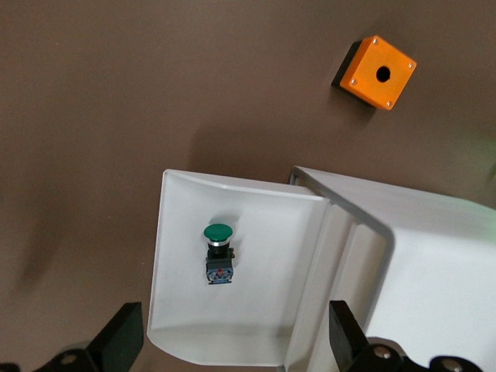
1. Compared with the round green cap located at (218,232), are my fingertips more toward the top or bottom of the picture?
bottom
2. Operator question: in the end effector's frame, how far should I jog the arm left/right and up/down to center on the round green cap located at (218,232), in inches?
left 1.4 inches, down 1.0 inches
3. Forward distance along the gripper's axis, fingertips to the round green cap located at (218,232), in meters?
0.255 meters
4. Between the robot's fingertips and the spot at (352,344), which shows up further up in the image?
the robot's fingertips
